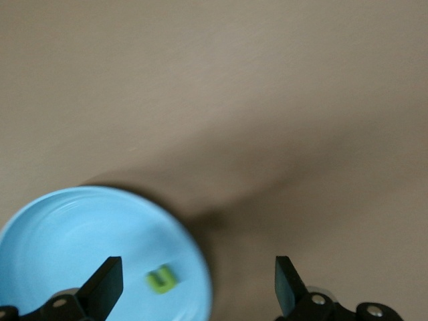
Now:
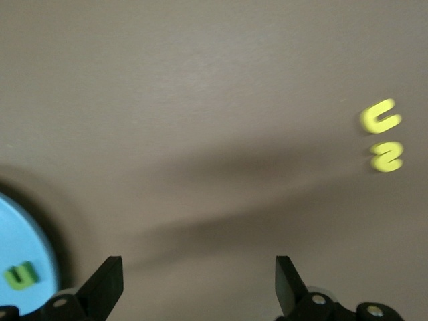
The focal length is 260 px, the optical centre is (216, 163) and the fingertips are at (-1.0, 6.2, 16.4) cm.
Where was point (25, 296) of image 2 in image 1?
[166, 299]
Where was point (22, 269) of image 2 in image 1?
[161, 272]
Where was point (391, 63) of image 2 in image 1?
out of view
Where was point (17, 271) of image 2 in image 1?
[157, 274]
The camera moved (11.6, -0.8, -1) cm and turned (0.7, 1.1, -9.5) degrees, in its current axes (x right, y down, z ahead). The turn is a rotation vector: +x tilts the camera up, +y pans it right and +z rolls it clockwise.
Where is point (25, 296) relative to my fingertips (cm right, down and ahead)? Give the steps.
In image 1: (166, 299)
Lens distortion: small
Without the rotation = (166, 299) rotated by (-0.7, -1.1, 9.5) degrees = (138, 293)
Shift in x = 138 - 25 = 113 px
Pixels from centre = 138 - 216 = -78 px
Depth = (focal length · move right - pixels from centre · move ahead) / shift = (260 · 11.6 - (-78) · (-1)) / 113 = (3016 - 78) / 113 = 2938 / 113 = 26.0 cm
Right of the camera = (x - centre x) · depth / focal length = (25 - 216) · 26.0 / 260 = -19.1 cm
Down from the camera = (y - centre y) · depth / focal length = (296 - 163) · 26.0 / 260 = 13.3 cm
From the fingertips = (right, down, depth) - fingertips = (-19.1, 13.3, 26.0) - (-1.0, 6.2, 16.4) = (-18.1, 7.1, 9.6) cm
If I closed now, would that point be between the fingertips? no
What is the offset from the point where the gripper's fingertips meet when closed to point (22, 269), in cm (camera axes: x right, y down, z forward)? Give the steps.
In image 1: (161, 272)
Lens distortion: small
Without the rotation = (161, 272) rotated by (-0.7, -1.1, 9.5) degrees = (138, 265)
Shift in x = 138 - 22 = 116 px
Pixels from centre = 138 - 216 = -78 px
Depth = (focal length · move right - pixels from centre · move ahead) / shift = (260 · 11.6 - (-78) · (-1)) / 116 = (3016 - 78) / 116 = 2938 / 116 = 25.3 cm
Right of the camera ≈ -19.1 cm
Down from the camera ≈ 10.4 cm
From the fingertips = (right, down, depth) - fingertips = (-19.1, 10.4, 25.3) - (-1.0, 6.2, 16.4) = (-18.1, 4.2, 8.9) cm
If I closed now, would that point be between the fingertips? no
